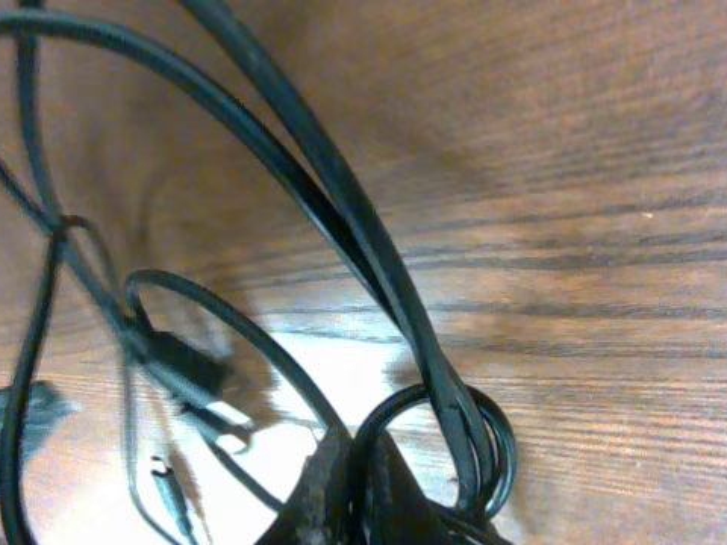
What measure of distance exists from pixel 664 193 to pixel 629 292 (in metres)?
0.02

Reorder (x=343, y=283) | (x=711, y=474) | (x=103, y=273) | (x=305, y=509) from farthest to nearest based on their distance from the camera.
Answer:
(x=103, y=273)
(x=343, y=283)
(x=711, y=474)
(x=305, y=509)

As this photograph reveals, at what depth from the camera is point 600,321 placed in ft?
0.34

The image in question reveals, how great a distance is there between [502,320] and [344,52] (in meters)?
0.07

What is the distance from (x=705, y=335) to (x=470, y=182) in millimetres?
56

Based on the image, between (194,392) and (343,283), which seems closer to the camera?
(343,283)

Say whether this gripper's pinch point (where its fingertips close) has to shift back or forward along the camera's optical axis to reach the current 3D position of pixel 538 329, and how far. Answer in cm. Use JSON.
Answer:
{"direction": "forward", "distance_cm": 1.8}

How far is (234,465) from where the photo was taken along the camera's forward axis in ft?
0.64

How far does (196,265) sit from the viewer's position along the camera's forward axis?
164 millimetres

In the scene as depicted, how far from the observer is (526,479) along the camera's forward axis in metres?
0.13

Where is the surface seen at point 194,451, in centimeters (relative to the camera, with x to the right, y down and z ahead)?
(-7.2, 7.6, 20.9)

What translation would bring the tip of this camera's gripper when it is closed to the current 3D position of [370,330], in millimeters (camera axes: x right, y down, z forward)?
(2, -18, 42)

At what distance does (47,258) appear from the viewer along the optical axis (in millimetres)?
202

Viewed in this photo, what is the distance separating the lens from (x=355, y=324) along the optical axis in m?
0.14

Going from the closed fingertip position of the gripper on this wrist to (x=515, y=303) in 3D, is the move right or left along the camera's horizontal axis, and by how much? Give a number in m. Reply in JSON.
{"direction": "right", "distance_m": 0.035}

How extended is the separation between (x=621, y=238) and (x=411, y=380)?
0.216 ft

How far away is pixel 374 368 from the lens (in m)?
0.14

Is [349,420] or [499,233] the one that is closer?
[499,233]

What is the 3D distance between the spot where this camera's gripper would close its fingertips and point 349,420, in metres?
0.06

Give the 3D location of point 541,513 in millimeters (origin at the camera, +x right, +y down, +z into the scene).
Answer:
(48, 65, 131)

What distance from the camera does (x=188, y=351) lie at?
0.542 feet

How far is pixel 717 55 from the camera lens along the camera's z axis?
8.0 cm

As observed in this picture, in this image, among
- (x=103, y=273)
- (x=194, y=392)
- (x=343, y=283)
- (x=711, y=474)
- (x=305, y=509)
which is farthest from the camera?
(x=103, y=273)

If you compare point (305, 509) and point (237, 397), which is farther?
point (237, 397)

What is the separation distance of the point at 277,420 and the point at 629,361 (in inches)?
4.45

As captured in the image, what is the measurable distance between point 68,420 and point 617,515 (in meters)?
0.26

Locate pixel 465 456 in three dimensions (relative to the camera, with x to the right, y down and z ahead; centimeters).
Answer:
(2.4, 4.3, 11.6)
